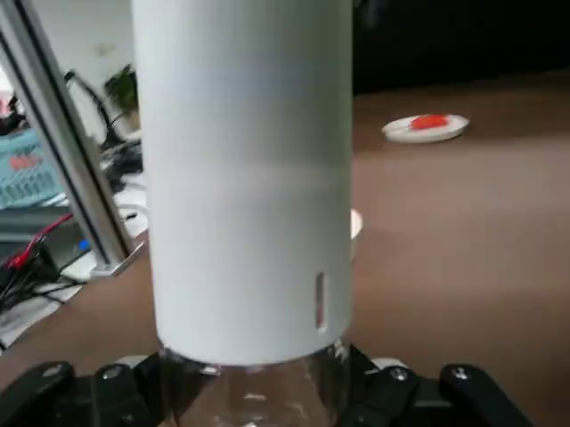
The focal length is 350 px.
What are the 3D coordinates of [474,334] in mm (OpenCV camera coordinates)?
(160, 99, 292)

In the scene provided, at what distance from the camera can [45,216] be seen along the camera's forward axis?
57.4 centimetres

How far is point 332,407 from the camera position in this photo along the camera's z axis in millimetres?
80

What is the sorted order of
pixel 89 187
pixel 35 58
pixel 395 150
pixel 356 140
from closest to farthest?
pixel 35 58 → pixel 89 187 → pixel 395 150 → pixel 356 140

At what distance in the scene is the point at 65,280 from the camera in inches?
19.06

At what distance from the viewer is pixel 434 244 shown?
0.418 meters

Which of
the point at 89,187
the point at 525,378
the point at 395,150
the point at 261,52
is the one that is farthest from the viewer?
the point at 395,150

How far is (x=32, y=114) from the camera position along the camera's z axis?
0.394 metres

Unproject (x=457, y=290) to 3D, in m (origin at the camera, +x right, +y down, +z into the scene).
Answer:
(0.170, 0.072, 0.342)

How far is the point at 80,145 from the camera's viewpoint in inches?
16.71

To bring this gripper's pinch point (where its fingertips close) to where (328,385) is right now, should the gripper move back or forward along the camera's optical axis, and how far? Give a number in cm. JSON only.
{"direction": "back", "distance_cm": 5.7}

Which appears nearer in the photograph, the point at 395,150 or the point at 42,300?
the point at 42,300

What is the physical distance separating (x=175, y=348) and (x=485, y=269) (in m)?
0.360

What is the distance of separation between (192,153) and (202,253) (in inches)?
0.92

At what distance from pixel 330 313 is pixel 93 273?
480 millimetres

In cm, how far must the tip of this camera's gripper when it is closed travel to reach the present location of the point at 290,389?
6.4

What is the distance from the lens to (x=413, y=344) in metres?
0.294

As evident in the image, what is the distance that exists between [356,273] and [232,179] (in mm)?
338

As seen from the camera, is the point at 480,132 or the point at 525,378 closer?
the point at 525,378

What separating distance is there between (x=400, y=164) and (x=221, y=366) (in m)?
0.646

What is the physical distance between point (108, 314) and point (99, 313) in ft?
0.041

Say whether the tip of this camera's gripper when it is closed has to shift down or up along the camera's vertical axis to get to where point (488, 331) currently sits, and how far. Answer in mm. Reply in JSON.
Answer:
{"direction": "down", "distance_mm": 46}

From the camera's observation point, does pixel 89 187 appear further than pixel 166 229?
Yes

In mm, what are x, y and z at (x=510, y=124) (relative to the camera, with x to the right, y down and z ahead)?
(511, -215, 781)

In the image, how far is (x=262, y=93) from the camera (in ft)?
0.245

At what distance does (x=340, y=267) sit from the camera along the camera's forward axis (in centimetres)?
9.2

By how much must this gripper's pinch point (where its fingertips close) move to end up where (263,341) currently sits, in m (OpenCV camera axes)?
(0.002, -0.020, -0.071)
